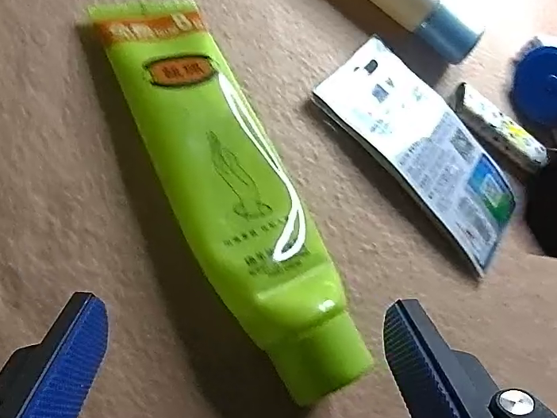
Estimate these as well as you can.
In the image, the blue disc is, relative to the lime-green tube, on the right.
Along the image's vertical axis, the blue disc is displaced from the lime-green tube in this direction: up.
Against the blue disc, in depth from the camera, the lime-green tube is closer.
